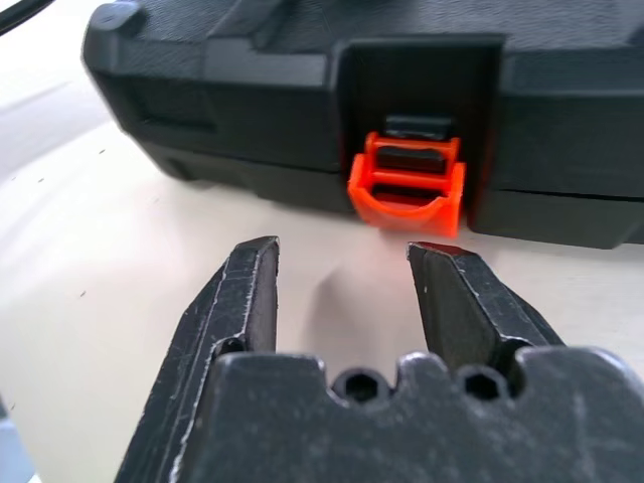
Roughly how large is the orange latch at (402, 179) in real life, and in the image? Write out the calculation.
Actual size ≈ 2.8 cm
Opposite edges: (352, 173), (462, 188)
Size in pixels = √((462 - 352)² + (188 - 173)²) = 111 px
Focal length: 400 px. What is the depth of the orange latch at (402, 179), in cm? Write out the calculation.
Distance = focal length · actual size / size in pixels = 400 · 2.8 / 111 = 10.1 cm
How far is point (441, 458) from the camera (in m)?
0.04
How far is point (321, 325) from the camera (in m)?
0.12
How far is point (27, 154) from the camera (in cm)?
21.2
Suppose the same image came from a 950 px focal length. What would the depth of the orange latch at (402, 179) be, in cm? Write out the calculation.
Distance = focal length · actual size / size in pixels = 950 · 2.8 / 111 = 24.0 cm
